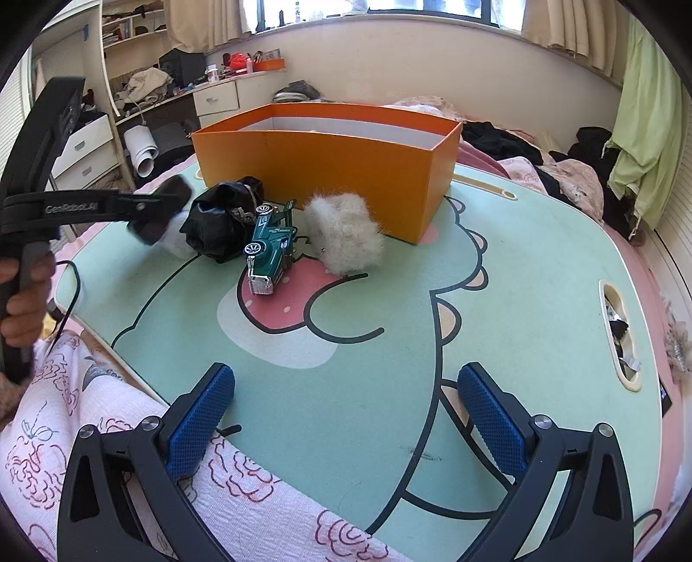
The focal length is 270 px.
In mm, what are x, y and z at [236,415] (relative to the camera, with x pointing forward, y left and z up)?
(109, 51, -58)

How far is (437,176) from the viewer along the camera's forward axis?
162 millimetres

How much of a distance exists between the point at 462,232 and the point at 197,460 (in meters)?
0.221

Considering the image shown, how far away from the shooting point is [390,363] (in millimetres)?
126

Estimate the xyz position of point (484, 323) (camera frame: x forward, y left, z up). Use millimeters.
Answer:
(137, -80, -17)

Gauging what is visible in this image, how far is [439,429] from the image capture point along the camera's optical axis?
0.333ft

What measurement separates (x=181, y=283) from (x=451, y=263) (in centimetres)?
19.0

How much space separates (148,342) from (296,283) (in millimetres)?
106

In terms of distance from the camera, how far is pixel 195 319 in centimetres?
14.6

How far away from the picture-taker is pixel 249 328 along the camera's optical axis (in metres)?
0.142

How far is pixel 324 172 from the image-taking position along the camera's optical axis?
0.566ft

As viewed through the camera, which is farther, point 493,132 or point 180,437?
point 493,132

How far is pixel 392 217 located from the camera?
0.175m

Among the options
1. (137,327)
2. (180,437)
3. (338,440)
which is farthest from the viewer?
(137,327)

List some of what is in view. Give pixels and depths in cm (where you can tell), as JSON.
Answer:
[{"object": "green cartoon-print table", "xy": [519, 302], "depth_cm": 14.5}, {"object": "orange box", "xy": [328, 159], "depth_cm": 16.3}, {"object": "case", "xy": [175, 236], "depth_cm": 17.9}, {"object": "crumpled black bag", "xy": [216, 225], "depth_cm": 16.0}, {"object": "green toy car", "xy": [270, 246], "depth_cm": 14.6}, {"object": "patterned cloth", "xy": [108, 424]}]

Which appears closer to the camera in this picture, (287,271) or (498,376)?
(498,376)

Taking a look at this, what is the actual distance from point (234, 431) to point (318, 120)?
307mm

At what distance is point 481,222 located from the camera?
8.06 inches
